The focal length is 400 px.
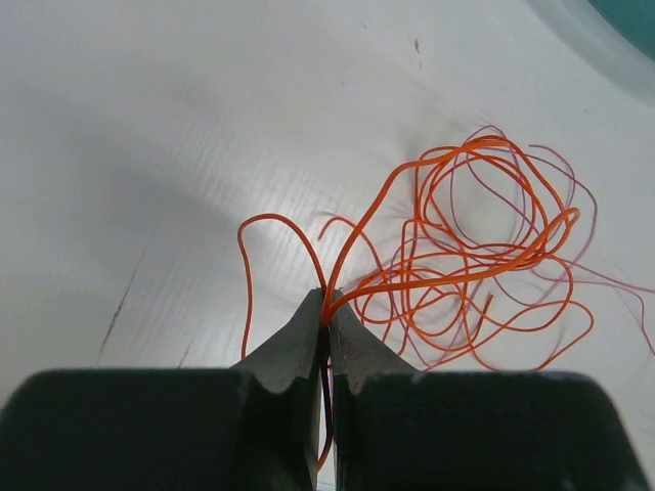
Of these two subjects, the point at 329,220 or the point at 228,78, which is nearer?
the point at 228,78

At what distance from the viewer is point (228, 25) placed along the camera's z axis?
0.199 metres

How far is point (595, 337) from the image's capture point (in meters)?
0.313

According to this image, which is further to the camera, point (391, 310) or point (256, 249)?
point (391, 310)

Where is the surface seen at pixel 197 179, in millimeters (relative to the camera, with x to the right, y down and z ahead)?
(-69, -38, 208)

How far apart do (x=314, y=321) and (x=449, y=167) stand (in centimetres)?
17.7

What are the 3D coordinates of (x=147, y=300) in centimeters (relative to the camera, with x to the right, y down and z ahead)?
(-9.6, 2.6, 21.1)

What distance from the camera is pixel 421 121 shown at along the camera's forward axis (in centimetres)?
23.8

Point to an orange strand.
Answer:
(353, 240)

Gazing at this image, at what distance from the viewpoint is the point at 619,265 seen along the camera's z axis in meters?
0.307

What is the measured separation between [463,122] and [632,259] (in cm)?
18.7

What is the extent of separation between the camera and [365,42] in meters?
0.220

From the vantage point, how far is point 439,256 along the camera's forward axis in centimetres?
25.8

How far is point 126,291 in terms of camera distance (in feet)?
0.681

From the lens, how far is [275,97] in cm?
21.2

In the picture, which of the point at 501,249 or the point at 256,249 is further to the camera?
the point at 501,249

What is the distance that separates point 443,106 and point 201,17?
14.2 cm
